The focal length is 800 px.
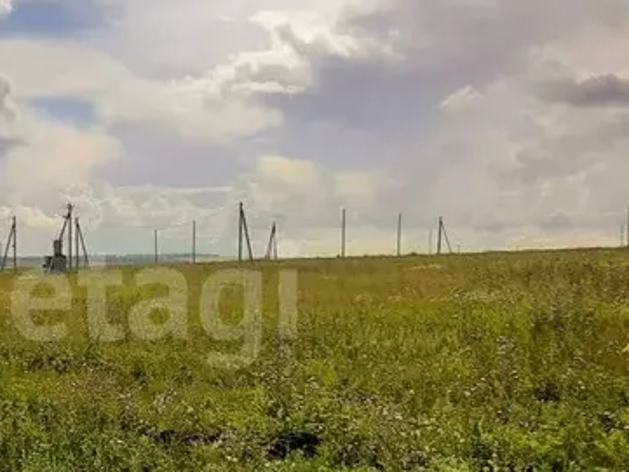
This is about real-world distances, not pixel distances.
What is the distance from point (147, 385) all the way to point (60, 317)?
6.81 m

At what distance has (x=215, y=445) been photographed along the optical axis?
6.51 m

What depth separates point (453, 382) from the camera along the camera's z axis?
8770 mm

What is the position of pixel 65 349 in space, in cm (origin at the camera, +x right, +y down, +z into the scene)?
(-364, 165, 1111)

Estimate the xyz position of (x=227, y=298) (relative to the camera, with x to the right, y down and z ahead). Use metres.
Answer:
(-2.17, 1.54, 19.22)

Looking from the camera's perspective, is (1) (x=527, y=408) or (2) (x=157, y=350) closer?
(1) (x=527, y=408)

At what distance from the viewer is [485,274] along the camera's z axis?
20835 millimetres

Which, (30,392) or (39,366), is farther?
(39,366)

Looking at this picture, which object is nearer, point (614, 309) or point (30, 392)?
point (30, 392)

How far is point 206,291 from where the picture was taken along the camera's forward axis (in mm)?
21622

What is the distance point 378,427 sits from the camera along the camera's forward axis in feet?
21.9

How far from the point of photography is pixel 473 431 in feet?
22.6

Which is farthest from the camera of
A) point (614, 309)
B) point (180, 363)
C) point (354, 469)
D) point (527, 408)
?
point (614, 309)

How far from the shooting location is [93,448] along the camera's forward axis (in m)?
6.20

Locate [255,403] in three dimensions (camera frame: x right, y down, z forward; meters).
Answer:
(-0.61, 1.66, 7.81)

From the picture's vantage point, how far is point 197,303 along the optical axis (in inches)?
716

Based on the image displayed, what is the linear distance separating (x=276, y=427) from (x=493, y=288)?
10.8 m

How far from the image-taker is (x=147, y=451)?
6.10 metres

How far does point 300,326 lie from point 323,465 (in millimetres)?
6971

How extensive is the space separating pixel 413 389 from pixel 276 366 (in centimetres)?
181

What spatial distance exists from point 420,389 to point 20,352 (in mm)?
5770

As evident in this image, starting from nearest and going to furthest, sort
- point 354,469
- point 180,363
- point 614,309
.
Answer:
point 354,469, point 180,363, point 614,309

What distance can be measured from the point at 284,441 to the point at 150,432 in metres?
1.21
